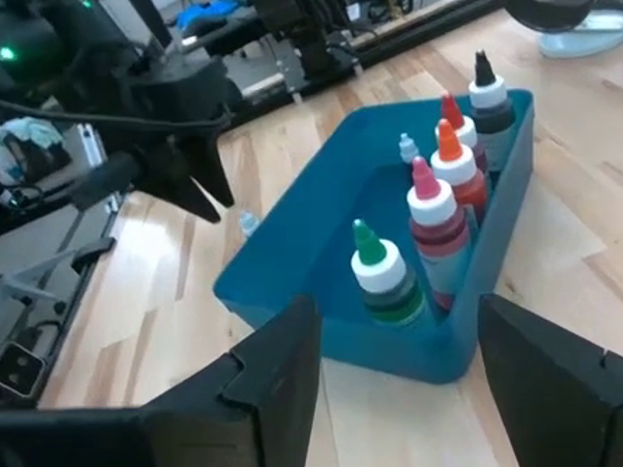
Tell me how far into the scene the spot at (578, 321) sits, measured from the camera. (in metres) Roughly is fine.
0.27 m.

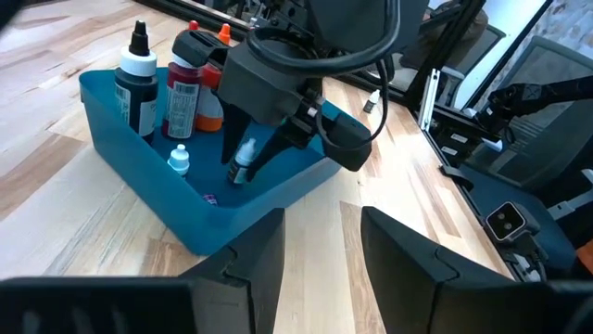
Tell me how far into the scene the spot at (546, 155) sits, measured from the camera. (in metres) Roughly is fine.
1.52 m.

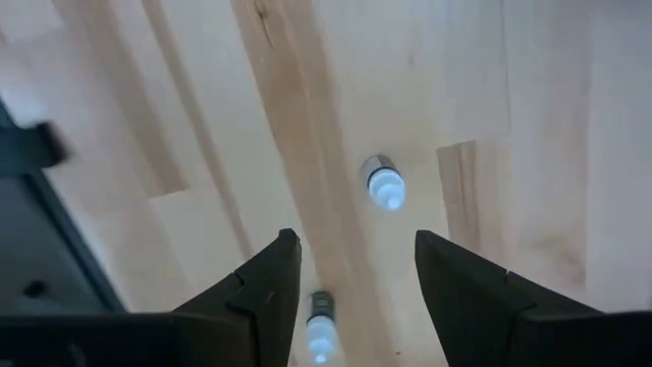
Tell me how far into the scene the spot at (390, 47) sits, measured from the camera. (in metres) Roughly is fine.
0.18 m.

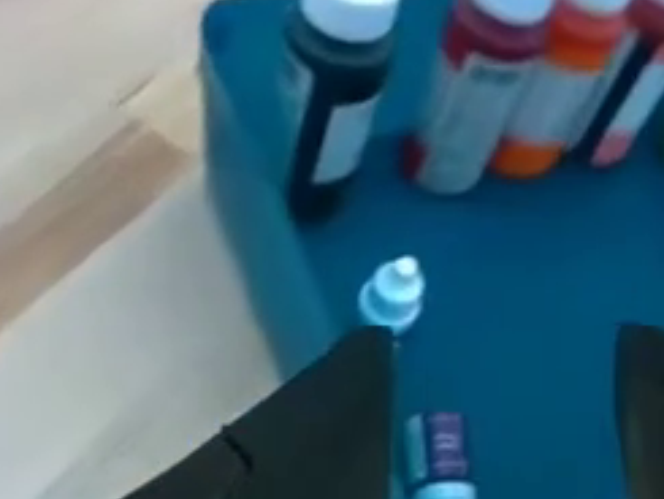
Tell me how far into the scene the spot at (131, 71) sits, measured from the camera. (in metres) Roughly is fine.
0.34 m.

